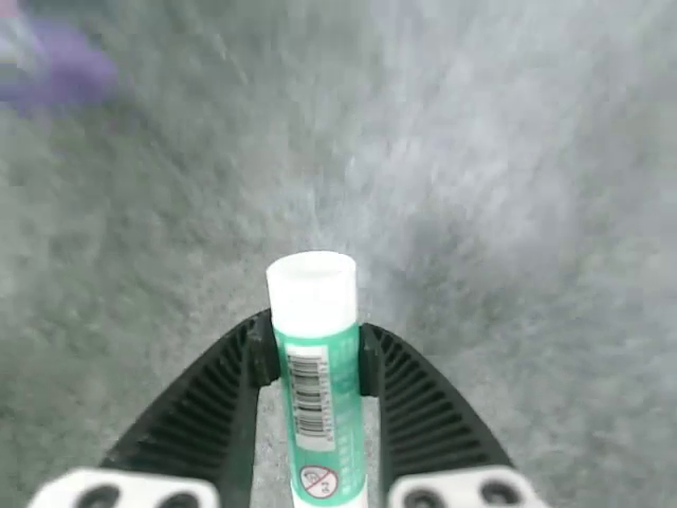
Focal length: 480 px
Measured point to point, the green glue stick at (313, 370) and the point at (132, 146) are 12.7 cm apart.
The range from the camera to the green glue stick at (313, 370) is 11.7 cm.
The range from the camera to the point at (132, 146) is 18.9 cm.
